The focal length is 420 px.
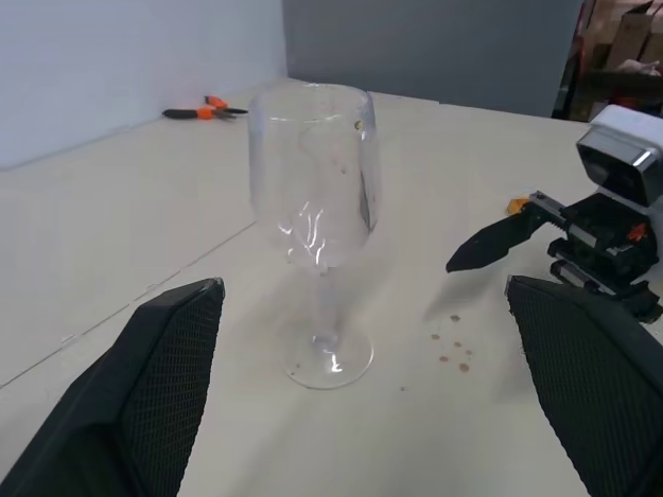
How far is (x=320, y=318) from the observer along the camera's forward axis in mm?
314

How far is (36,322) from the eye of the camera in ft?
1.074

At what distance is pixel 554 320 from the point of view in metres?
0.083

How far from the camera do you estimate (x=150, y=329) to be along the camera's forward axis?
7.0cm

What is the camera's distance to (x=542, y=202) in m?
0.295

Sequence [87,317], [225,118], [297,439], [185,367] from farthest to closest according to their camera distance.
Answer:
[225,118] > [87,317] > [297,439] > [185,367]

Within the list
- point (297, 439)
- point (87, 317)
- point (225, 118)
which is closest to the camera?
point (297, 439)

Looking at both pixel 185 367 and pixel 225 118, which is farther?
pixel 225 118

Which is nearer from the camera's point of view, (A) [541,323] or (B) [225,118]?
(A) [541,323]

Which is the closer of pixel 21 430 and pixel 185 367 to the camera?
pixel 185 367

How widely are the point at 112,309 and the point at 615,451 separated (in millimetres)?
351

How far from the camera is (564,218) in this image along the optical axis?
27.5 centimetres

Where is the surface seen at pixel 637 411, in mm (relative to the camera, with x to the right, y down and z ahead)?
(46, 25, 62)

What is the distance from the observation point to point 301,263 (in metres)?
0.237

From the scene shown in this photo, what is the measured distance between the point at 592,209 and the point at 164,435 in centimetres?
28.1

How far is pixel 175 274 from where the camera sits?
0.370 meters

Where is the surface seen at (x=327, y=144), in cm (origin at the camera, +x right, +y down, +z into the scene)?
(-0.2, -4.8, 19.4)

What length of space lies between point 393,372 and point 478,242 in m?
0.107

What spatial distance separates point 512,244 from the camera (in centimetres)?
30.0

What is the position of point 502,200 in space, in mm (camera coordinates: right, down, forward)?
(186, -52, 454)

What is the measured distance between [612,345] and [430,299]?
0.271 metres

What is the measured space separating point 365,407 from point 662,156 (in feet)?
0.694

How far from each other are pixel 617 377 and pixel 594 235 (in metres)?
0.223
